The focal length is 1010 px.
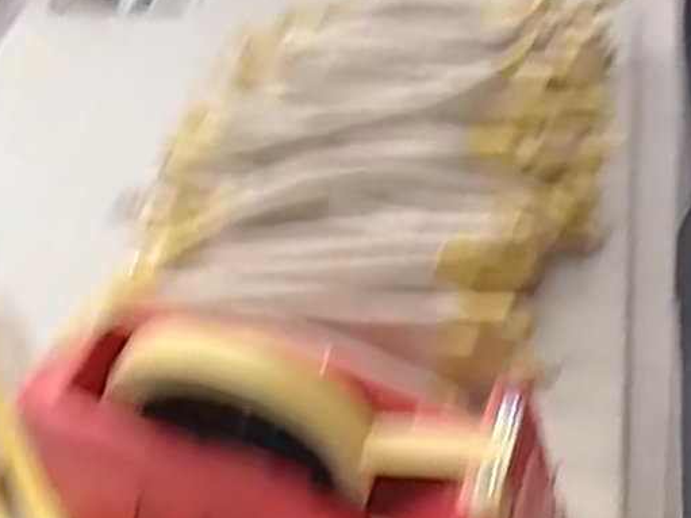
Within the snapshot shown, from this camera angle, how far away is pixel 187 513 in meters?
0.384

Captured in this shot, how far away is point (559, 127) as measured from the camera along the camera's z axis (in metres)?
0.516

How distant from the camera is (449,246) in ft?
1.505

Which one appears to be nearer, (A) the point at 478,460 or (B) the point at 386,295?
(A) the point at 478,460

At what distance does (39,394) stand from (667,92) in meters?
0.462

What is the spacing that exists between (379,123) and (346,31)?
9.6cm

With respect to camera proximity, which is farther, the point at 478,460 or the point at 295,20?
the point at 295,20

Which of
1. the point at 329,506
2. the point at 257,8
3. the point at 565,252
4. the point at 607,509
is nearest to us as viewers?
the point at 329,506

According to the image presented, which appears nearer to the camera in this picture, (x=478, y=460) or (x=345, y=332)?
(x=478, y=460)

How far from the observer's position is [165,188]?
1.744 ft

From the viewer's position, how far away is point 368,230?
0.486m

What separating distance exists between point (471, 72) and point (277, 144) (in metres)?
0.104

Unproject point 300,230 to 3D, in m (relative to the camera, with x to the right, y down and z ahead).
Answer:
(-0.021, -0.014, 0.493)

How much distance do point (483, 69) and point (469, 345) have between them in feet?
0.481

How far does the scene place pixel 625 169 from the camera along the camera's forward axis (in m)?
0.528

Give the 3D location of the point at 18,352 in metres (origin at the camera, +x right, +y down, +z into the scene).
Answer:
(-0.169, 0.049, 0.548)

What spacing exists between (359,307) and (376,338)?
1.6 cm

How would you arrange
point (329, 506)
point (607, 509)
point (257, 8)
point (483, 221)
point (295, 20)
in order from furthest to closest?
point (257, 8) → point (295, 20) → point (483, 221) → point (607, 509) → point (329, 506)

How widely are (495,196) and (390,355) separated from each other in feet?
0.298

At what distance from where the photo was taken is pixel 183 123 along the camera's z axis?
1.793ft

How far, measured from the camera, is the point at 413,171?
0.491 metres

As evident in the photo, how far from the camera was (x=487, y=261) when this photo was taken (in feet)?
1.498

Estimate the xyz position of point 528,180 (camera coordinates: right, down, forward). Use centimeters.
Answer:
(8.9, -3.8, 48.6)
